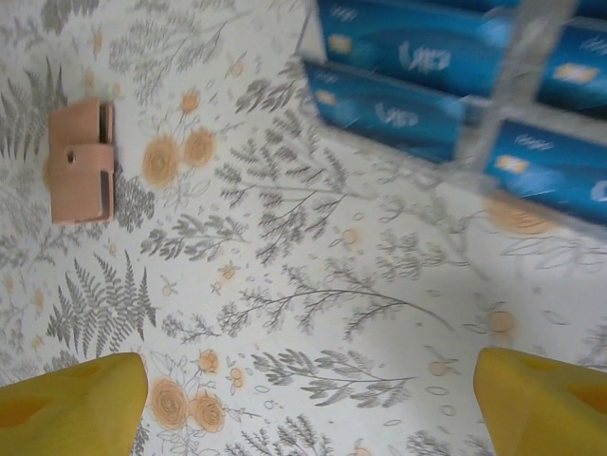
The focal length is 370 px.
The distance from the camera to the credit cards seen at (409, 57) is 163mm.
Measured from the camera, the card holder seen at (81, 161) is 313mm away.
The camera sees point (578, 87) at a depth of 141mm.
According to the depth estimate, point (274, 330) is 251mm from the camera.
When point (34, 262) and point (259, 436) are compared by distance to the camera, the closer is point (259, 436).
